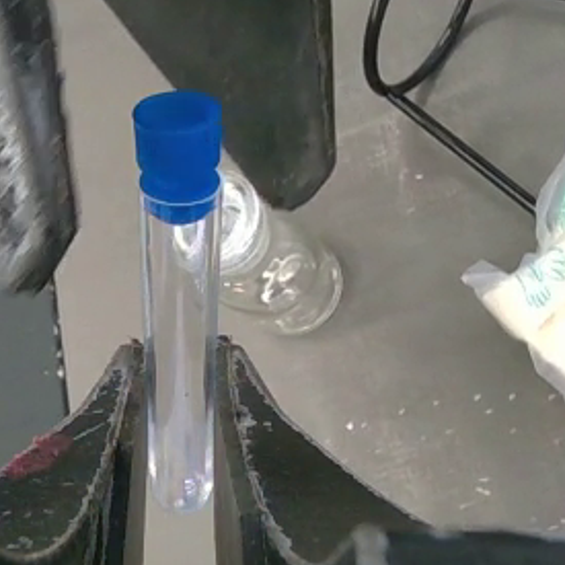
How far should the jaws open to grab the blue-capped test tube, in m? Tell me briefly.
Close to 0.012 metres.

